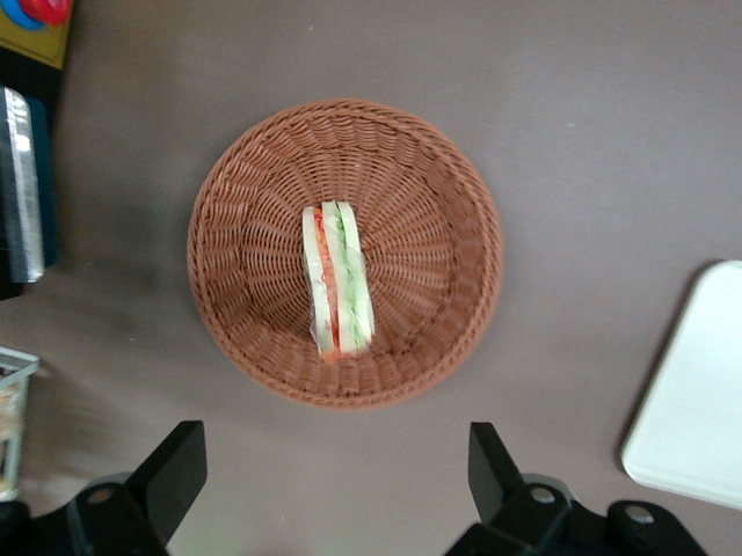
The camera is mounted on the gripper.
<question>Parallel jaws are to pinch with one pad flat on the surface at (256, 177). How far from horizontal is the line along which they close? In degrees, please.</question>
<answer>31°</answer>
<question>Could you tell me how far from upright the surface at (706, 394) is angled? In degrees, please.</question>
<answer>89°</answer>
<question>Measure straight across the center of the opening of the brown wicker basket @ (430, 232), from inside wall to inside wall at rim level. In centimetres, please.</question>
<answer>28 cm</answer>
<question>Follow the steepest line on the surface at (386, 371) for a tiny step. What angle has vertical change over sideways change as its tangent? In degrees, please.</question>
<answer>52°</answer>
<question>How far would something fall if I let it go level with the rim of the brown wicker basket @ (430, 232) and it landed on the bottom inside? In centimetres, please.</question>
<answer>4 cm</answer>
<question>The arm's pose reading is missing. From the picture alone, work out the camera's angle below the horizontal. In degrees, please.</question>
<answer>78°</answer>
